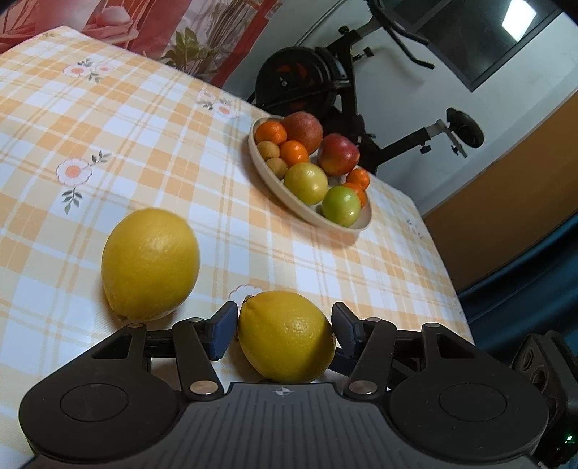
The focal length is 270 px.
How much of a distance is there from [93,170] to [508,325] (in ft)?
2.947

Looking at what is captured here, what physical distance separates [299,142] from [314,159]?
0.070 m

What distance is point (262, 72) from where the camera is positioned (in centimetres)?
125.1

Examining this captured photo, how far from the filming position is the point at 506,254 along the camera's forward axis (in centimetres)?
69.6

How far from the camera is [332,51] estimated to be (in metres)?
1.046

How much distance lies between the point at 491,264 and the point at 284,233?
874 millimetres

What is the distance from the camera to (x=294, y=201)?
0.262 m

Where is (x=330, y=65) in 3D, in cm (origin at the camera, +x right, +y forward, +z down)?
(22.1, 106.2, -84.4)

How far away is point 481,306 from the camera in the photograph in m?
0.769

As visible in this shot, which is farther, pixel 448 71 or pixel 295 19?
pixel 295 19

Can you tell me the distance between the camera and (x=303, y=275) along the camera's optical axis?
0.820ft

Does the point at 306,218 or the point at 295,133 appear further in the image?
the point at 295,133

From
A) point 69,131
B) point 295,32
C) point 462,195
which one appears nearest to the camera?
point 69,131

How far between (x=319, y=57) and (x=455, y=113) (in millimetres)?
679

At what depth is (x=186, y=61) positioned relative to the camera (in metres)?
0.629

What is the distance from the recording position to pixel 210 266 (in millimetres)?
194

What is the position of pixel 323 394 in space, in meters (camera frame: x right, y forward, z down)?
(0.010, 0.058, 0.037)
